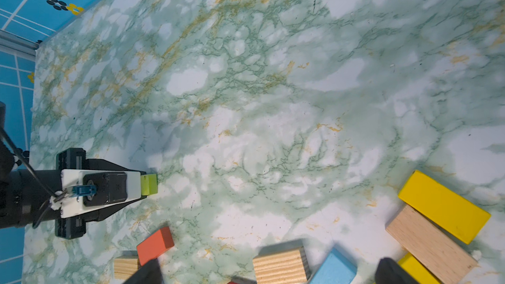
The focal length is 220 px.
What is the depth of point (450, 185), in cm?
19.3
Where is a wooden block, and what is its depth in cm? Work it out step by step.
Location: (451, 210)
Edge pixels: (433, 221), (452, 192)
Apparent size = sqrt((452 - 433)**2 + (221 - 192)**2) = 35 px
True size ~ 2.7 cm
Distance = focal length * true size / apparent size = 220 * 2.7 / 35 = 17.0 cm
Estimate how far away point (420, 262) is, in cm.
18.5
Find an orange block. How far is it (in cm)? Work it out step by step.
Location: (158, 242)
Edge pixels: (138, 257), (171, 234)
Apparent size = sqrt((171 - 138)**2 + (257 - 234)**2) = 40 px
True size ~ 6.0 cm
Distance = focal length * true size / apparent size = 220 * 6.0 / 40 = 33.0 cm
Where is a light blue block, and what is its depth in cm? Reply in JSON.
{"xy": [333, 277], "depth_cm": 21.2}
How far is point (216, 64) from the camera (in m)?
0.316
